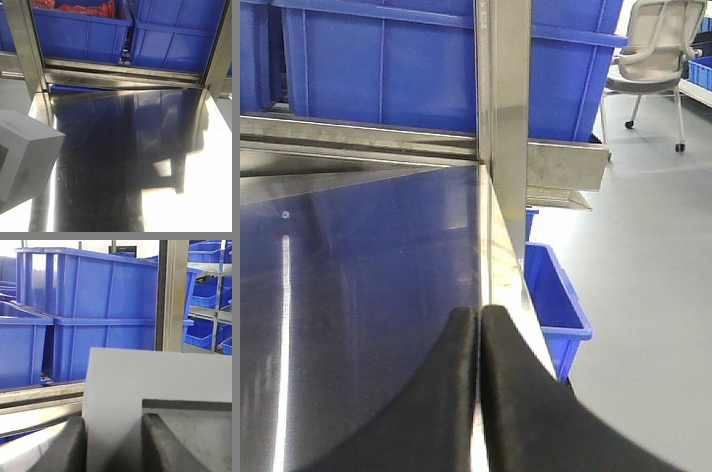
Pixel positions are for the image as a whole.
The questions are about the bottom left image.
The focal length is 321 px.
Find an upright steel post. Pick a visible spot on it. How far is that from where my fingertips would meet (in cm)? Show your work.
Where the fingertips would meet: at (113, 437), depth ≈ 12.0 cm
Upright steel post: at (172, 280), depth ≈ 79.0 cm
Forward = object depth - fingertip depth = 79.0 - 12.0 = 67.0 cm
Right of the fingertips ≈ 14.7 cm
Down from the fingertips ≈ -22.1 cm
Total distance = √(forward² + right² + down²) = √(67.0² + 14.7² + (-22.1)²) = 72.1 cm
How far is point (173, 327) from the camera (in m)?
0.836
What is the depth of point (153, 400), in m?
0.135
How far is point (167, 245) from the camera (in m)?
0.769
